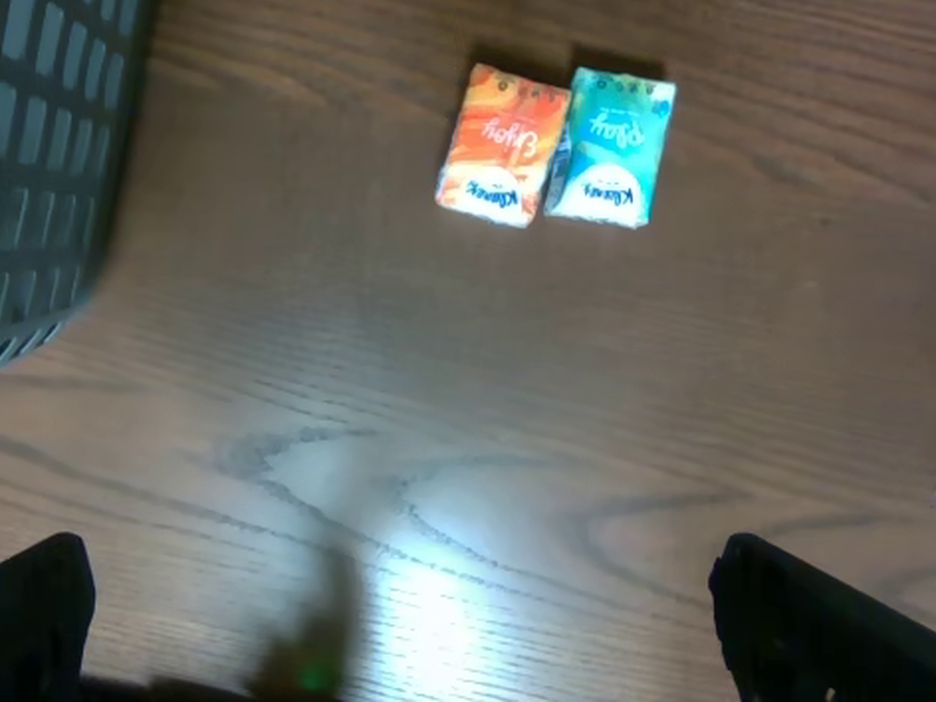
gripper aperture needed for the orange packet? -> 5.1 centimetres.
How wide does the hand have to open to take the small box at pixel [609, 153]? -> 5.0 centimetres.
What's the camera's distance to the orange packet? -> 33.0 centimetres.
